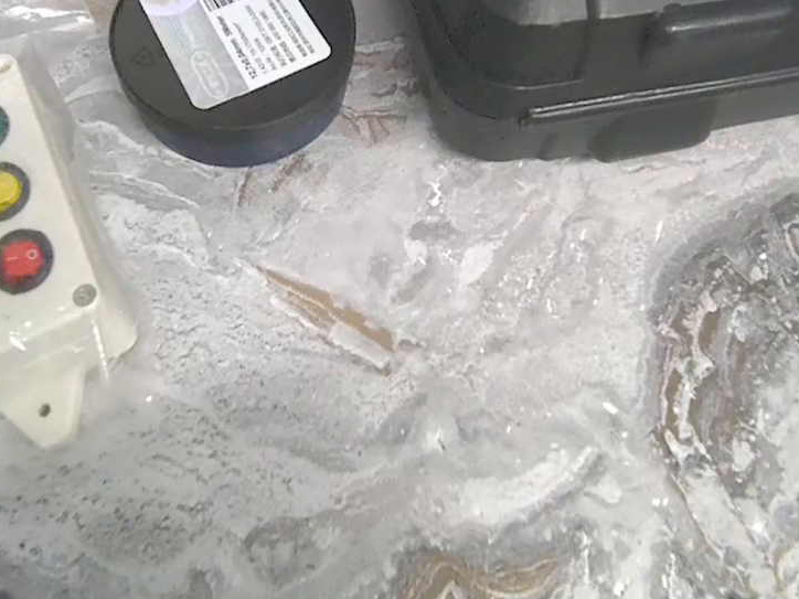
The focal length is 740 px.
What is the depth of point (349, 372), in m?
0.218
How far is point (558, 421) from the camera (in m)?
0.212
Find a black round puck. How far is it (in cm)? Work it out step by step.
Location: (208, 32)
Edges: (112, 51), (352, 51)
Size in pixels = 352 - 112 = 240 px
Real size ≈ 7.9 cm
Distance from the camera = focal length · real size / size in pixels = 740 · 7.9 / 240 = 24.4 cm
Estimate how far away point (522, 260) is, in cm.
23.6
